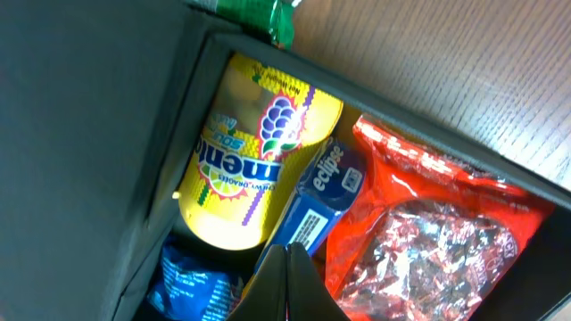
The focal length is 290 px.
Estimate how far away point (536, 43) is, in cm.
16.1
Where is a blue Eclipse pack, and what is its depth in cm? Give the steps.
Location: (318, 201)
Edge pixels: (289, 199), (331, 228)
Size in pixels = √((331 − 289)² + (228 − 199)²) = 51 px
Actual size ≈ 2.2 cm
Depth = focal length × actual size ÷ size in pixels = 290 × 2.2 ÷ 51 = 12.5 cm
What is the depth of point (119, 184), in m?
0.110
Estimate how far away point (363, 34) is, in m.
0.159
